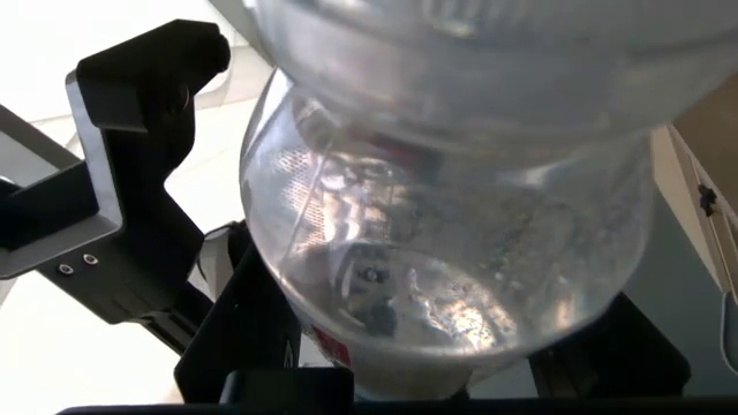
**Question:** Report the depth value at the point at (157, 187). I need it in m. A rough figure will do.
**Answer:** I'd say 0.21 m.

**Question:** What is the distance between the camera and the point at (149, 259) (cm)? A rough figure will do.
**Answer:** Its depth is about 23 cm.

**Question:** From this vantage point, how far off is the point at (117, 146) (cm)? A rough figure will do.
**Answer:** Estimated at 17 cm.

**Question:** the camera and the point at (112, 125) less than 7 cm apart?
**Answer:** nope

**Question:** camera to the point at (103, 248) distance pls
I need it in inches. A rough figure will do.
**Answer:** About 8 in.

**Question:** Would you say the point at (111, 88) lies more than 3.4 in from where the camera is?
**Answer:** yep

